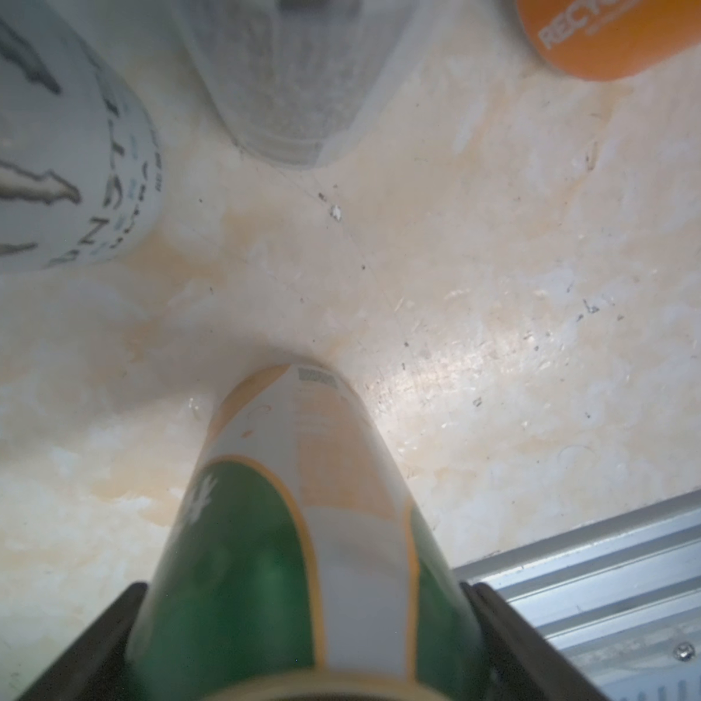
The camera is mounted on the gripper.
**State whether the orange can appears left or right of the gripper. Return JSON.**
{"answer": "right"}

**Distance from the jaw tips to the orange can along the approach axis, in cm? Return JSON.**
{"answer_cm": 6.7}

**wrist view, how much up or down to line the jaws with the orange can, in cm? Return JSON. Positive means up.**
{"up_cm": 11.4}

